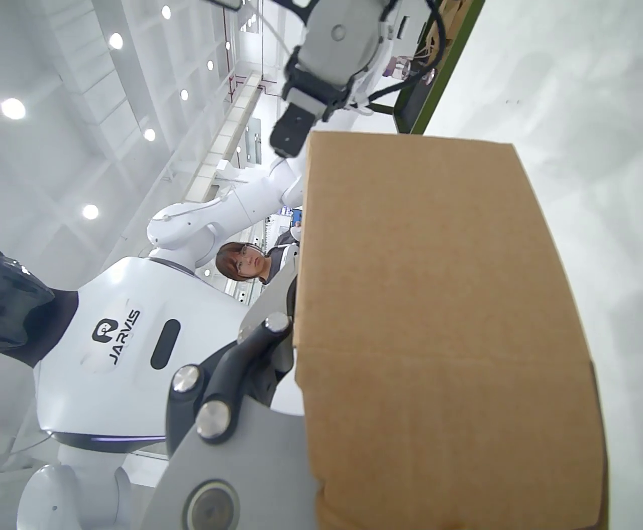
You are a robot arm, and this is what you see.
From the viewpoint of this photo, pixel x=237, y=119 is 247.1 inches away.
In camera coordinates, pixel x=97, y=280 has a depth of 15.2 inches.
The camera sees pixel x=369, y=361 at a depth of 2.1 inches.
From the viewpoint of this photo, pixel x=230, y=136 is 242.7 inches away.
